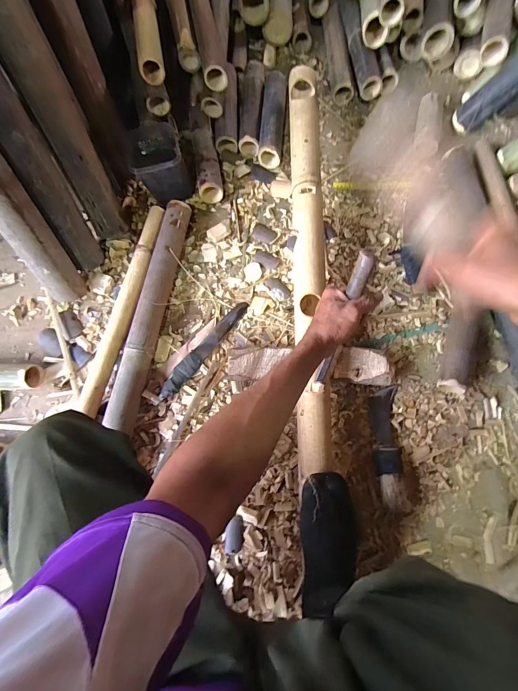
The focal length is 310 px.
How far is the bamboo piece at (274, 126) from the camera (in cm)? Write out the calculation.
Endpoints: (277, 70), (268, 169)
Actual span ≈ 25.2 cm
Span in the image = sqrt((277 - 268)^2 + (169 - 70)^2) = 99 px
Distance from the camera = focal length * actual span / span in the image = 310 * 25.2 / 99 = 78.9 cm
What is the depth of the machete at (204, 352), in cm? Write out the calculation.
Endpoints: (248, 304), (158, 398)
Actual span ≈ 27.7 cm
Span in the image = sqrt((248 - 158)^2 + (398 - 304)^2) = 130 px
Distance from the camera = focal length * actual span / span in the image = 310 * 27.7 / 130 = 66.1 cm
